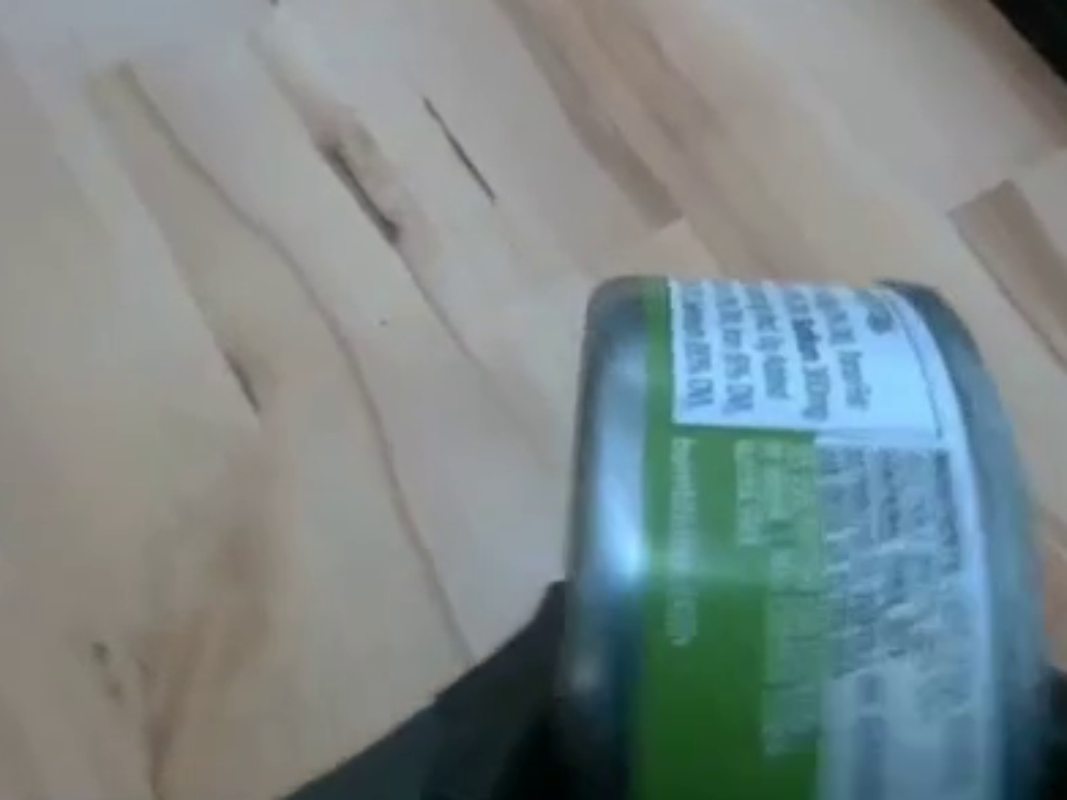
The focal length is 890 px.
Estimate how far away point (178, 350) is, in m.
0.156
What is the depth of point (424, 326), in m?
0.162
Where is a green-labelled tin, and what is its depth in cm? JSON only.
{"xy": [803, 582], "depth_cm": 6.8}
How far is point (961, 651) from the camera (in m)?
0.067
